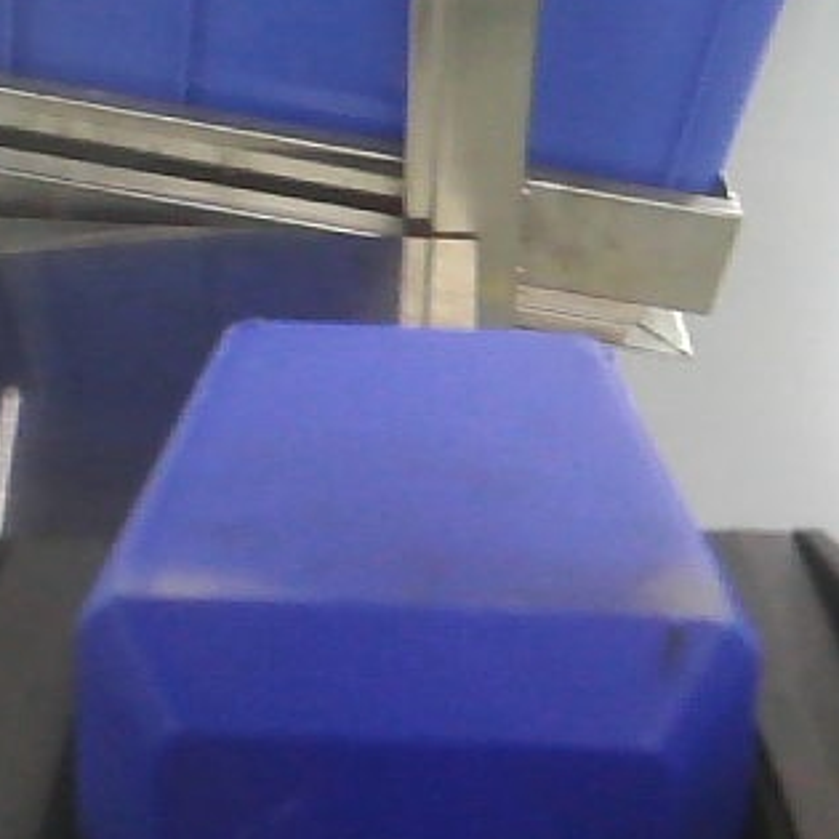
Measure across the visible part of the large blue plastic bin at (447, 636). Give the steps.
Physical size ≈ 3.9 cm
Edges: (81, 636), (752, 636)
Size in pixels = 752 - 81 = 671 px
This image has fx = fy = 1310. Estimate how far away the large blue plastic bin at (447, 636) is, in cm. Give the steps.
Depth = focal length × physical size / size in pixels = 1310 × 3.9 / 671 = 7.6 cm
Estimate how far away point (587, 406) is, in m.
0.10
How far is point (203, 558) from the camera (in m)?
0.08
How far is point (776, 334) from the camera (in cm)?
203.1
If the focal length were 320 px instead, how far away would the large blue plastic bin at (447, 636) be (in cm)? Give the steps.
Depth = focal length × physical size / size in pixels = 320 × 3.9 / 671 = 1.9 cm
